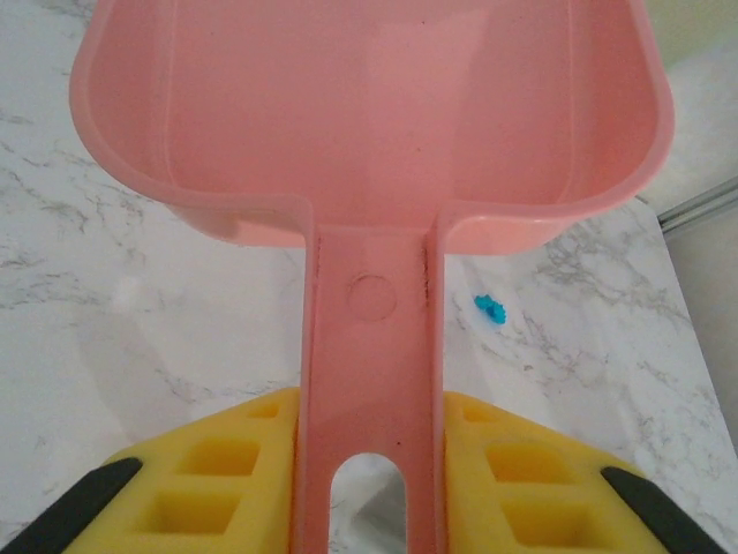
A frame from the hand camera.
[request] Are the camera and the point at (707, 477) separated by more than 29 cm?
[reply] Yes.
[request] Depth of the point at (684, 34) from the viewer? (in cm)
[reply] 55.4
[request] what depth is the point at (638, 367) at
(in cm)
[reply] 56.9
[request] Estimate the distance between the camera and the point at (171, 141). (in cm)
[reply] 12.7
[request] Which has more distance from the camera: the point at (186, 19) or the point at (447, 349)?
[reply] point at (447, 349)
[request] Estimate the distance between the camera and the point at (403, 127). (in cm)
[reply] 13.0
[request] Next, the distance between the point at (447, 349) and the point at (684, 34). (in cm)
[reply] 50.9
